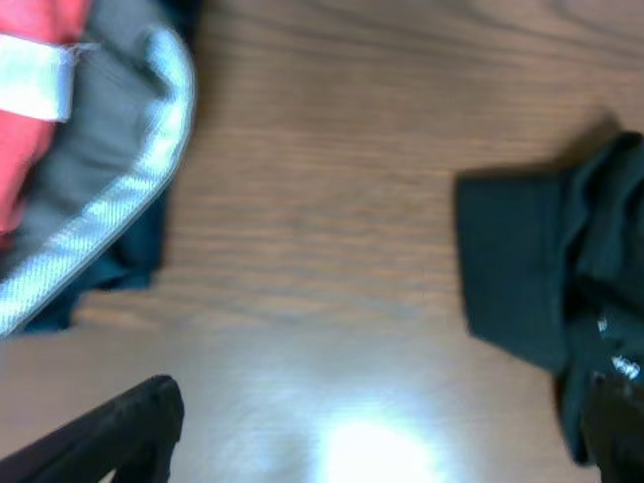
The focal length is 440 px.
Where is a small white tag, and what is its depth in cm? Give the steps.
Pixel: (23, 86)
Opposite edges: (18, 113), (32, 42)
Span in the image = sqrt((32 - 18)**2 + (113 - 42)**2) = 72 px
True span ~ 3.2 cm
Depth = focal length * true span / span in the image = 440 * 3.2 / 72 = 19.6 cm
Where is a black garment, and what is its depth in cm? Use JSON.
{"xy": [635, 262], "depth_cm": 30.9}
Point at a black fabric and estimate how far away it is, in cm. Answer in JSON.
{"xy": [121, 270], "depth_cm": 26.8}
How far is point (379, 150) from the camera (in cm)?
32.5
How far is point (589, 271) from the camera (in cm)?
30.7
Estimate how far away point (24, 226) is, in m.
0.212
